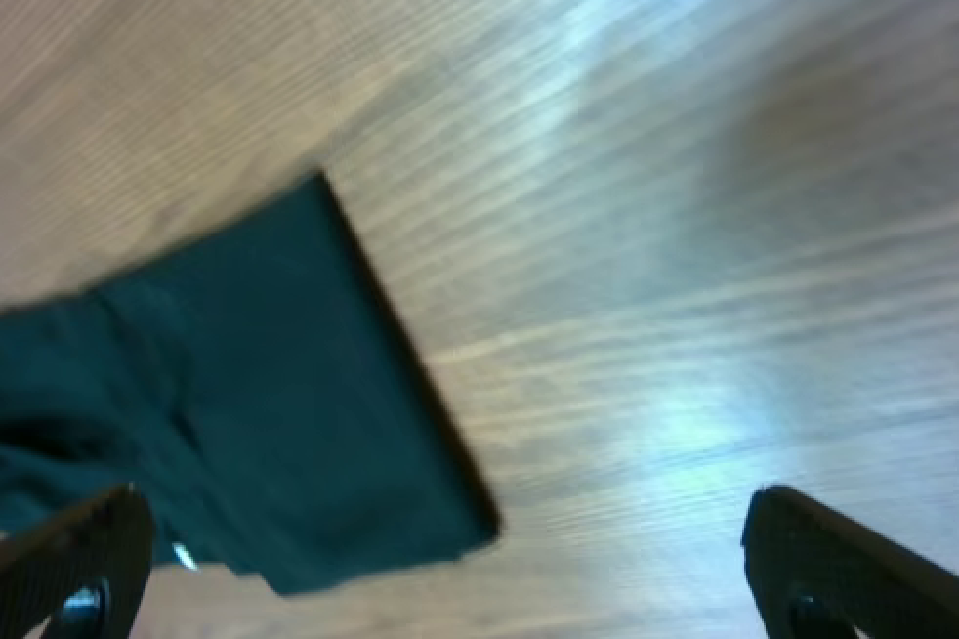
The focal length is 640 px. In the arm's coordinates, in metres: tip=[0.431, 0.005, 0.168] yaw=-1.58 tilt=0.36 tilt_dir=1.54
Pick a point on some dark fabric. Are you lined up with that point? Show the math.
Dark fabric: at (211, 382)
Spot straight below the gripper: (611, 202)
Gap right in the image ≈ -0.215 m
Gap up in the image ≈ -0.132 m
Image right, in the arm's axes = (cos(yaw), sin(yaw)) = (cos(-1.58), sin(-1.58)) = (-0.009, -1.000)
Image up, in the arm's axes = (-sin(yaw), cos(yaw)) = (1.000, -0.009)
Move = gap right * image right + gap up * image up = -0.215 * (-0.009, -1.000) + (-0.132) * (1.000, -0.009) = (-0.130, 0.216) m
Goal = tip + move = (0.431, 0.005) + (-0.130, 0.216) = (0.301, 0.221) m
Length of the move = sqrt((-0.130)^2 + 0.216^2) = 0.252 m
Lined up (within 0.02 m)? 0.252 >= 0.02, so no
